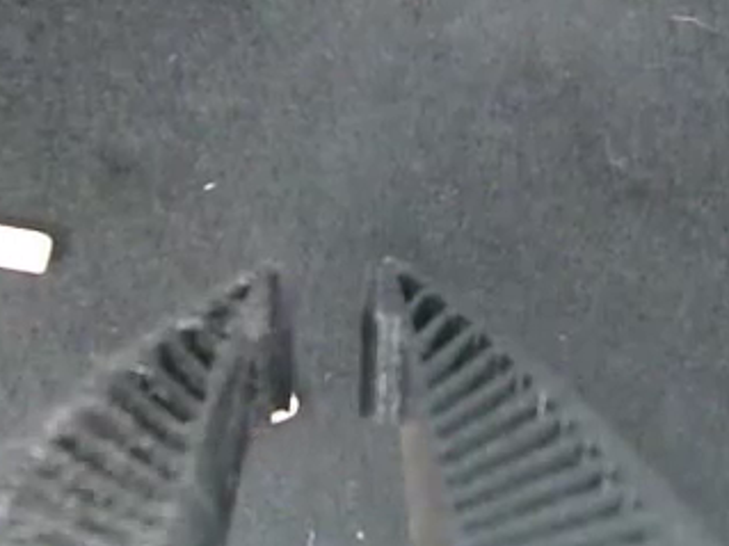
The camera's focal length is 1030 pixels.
Input: Compute the depth of the spot at (193, 172) in camera coordinates. Measure in cm. A rough figure will do. Write numbers in words.
Output: seventeen centimetres
Input: what is distance between the spot at (471, 544) and the spot at (94, 55)
Measure in cm. A rough figure will do. Write numbers in words.
Output: eleven centimetres
Input: How much distance separates the camera from the spot at (471, 544) in cm? A rough figure will do. Write numbers in words.
Output: nine centimetres
Input: What is the distance between the camera and the spot at (172, 165) in cm? A rough figure will do. Write numbers in words.
Output: seventeen centimetres
Input: Please tell me the depth of the spot at (666, 325) as seen from the camera. Measure in cm. A rough figure will do. Write numbers in words.
Output: eighteen centimetres
Input: Estimate, in the real 3D scene, the distance from the spot at (243, 124) to the spot at (90, 279). Measure in cm. A rough figure will do. Write numbers in words.
Output: three centimetres
Input: Compute the norm of the vector from the spot at (193, 172) to the spot at (666, 325). Measure in cm. A rough figure will do. Write numbers in words.
Output: eight centimetres
Input: the camera and the spot at (90, 279) less than 6.8 centimetres apart?
Output: no
